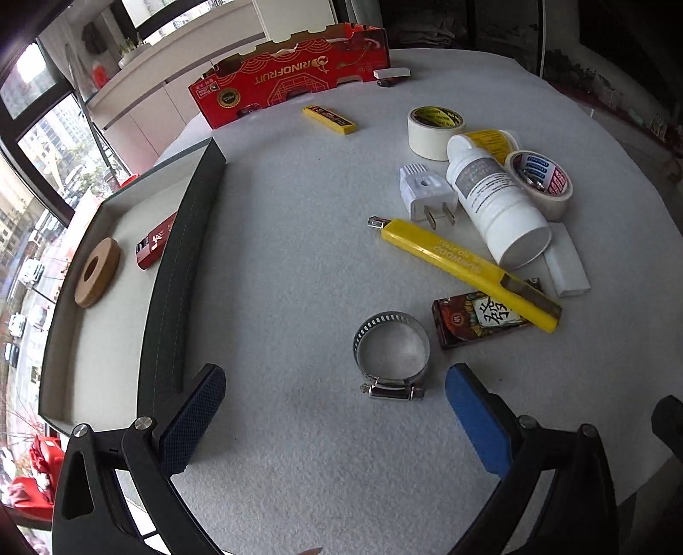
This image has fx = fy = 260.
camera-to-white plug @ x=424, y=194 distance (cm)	14
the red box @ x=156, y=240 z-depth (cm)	18
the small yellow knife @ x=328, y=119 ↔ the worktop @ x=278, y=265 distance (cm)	18
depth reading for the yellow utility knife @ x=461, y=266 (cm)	12
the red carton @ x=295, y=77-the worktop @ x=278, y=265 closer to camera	worktop
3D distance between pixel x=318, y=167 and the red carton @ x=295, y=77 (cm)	22
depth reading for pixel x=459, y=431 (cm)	10
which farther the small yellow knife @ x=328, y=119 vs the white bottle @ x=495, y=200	small yellow knife
